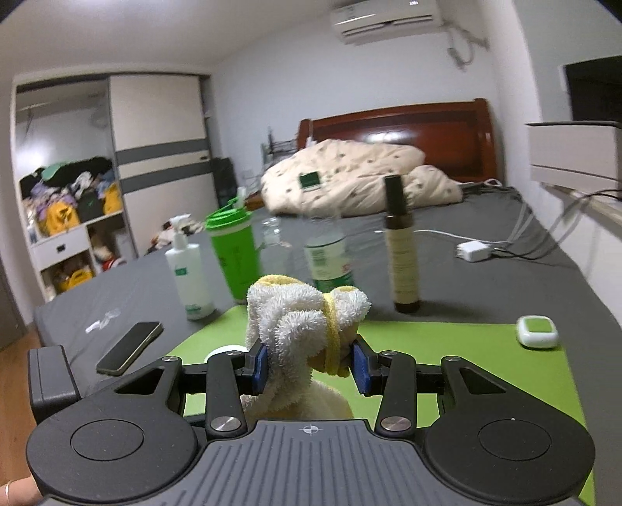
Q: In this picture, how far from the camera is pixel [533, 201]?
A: 680 mm.
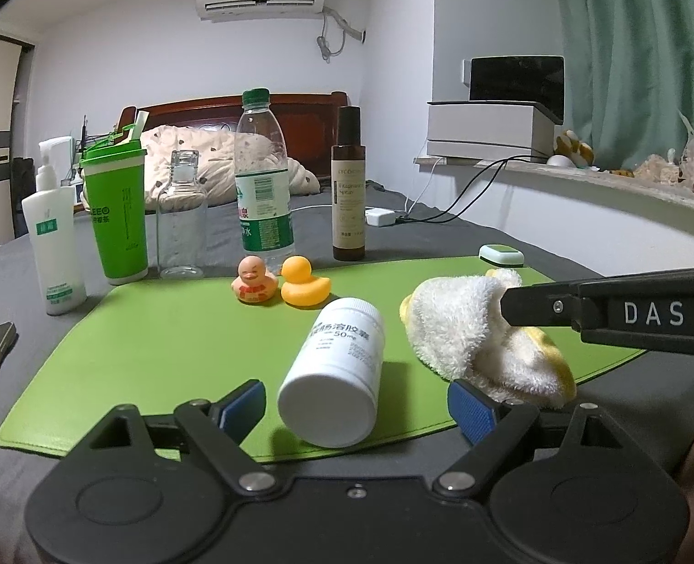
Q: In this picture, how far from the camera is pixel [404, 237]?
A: 571 mm.
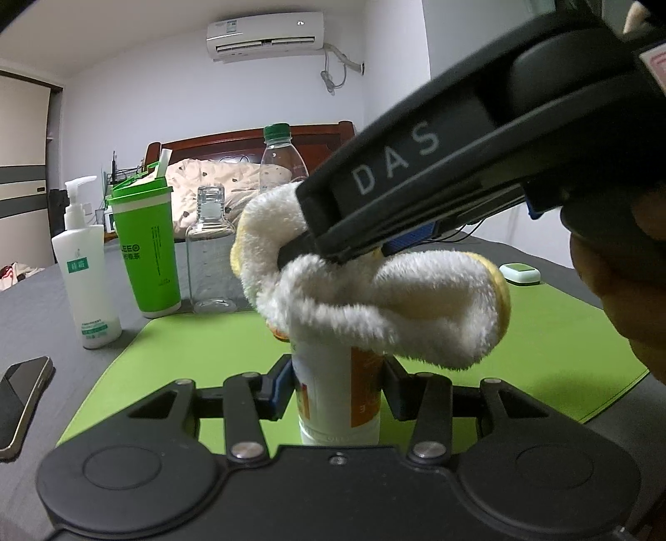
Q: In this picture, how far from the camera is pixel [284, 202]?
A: 123 mm.
